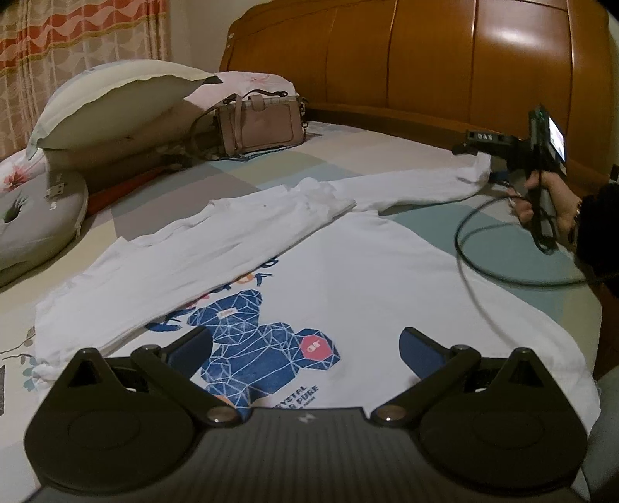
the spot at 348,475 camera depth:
4.0 cm
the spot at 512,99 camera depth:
45.2 cm
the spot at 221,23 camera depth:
143.0 cm
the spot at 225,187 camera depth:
47.6 cm
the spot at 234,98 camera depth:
60.2 cm
